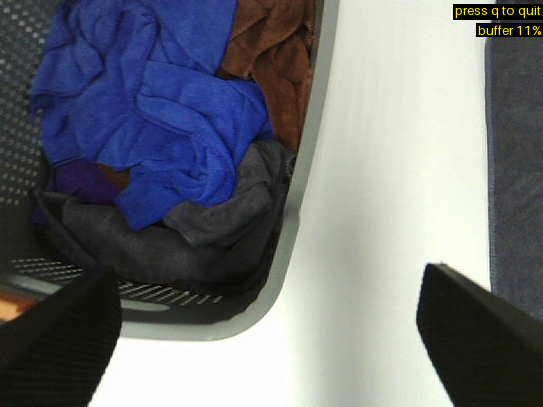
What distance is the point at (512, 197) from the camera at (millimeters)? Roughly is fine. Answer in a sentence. The depth is 465 millimeters.
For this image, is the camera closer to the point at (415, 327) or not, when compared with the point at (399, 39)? yes
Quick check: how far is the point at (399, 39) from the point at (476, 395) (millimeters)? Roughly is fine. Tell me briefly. roughly 495 millimeters
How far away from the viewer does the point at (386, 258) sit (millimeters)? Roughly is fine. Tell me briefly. 450 millimeters.
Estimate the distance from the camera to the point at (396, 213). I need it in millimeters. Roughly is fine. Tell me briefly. Around 464 millimeters.
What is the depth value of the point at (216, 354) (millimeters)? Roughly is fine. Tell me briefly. Approximately 423 millimeters.
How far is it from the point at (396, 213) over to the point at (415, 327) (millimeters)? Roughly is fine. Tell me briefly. Approximately 119 millimeters.
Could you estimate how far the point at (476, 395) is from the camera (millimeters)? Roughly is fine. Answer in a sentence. The camera is 94 millimeters from the point at (476, 395).
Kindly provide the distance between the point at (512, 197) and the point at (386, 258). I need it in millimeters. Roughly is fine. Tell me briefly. Approximately 157 millimeters.
